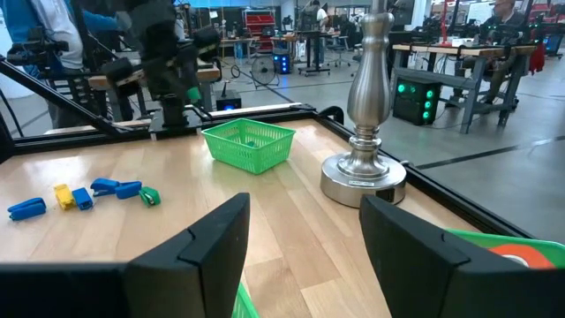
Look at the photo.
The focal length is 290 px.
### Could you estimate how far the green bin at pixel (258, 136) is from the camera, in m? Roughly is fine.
0.60 metres

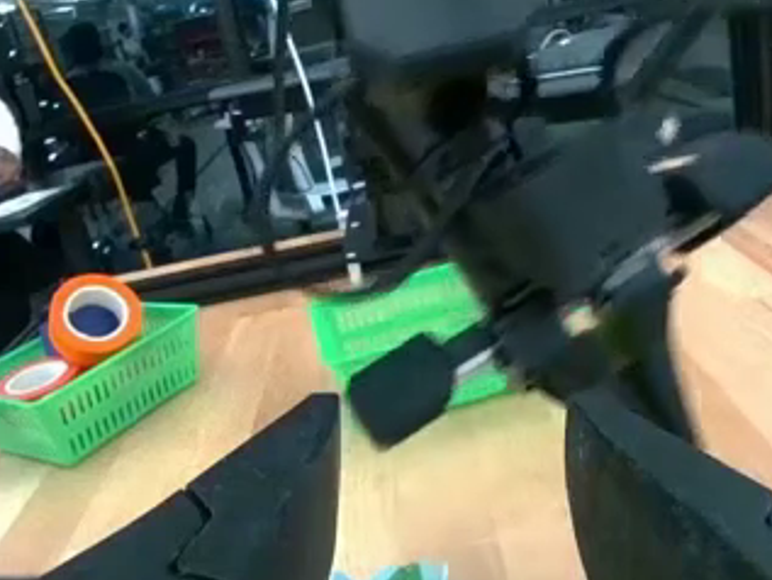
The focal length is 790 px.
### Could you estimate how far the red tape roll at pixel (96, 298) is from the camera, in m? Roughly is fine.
0.57 metres

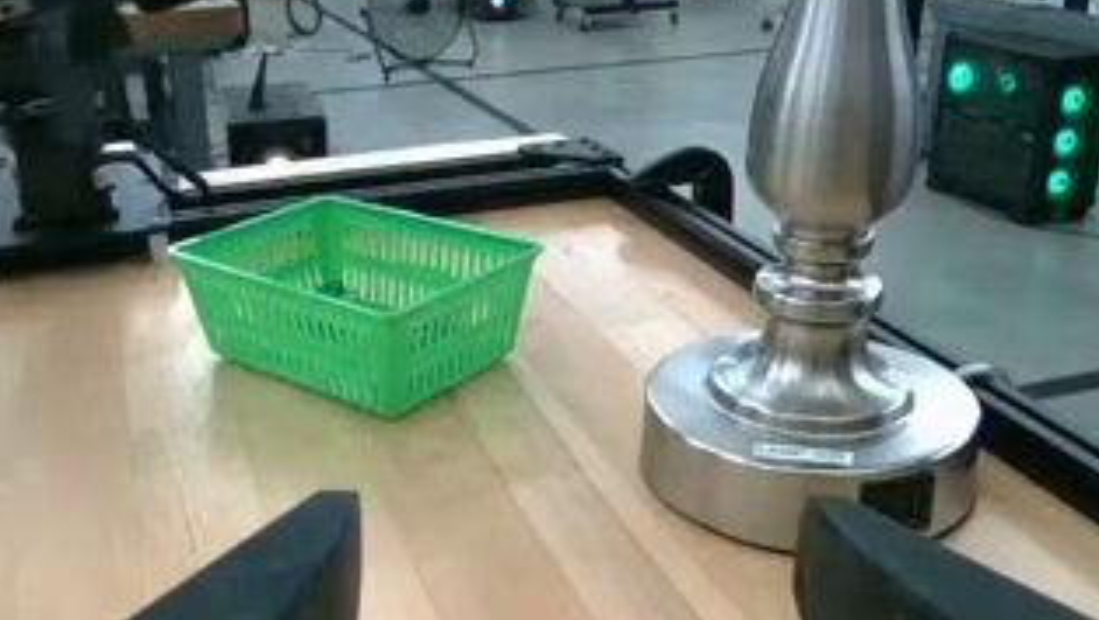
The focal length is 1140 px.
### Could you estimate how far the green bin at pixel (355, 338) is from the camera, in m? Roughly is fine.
0.49 metres

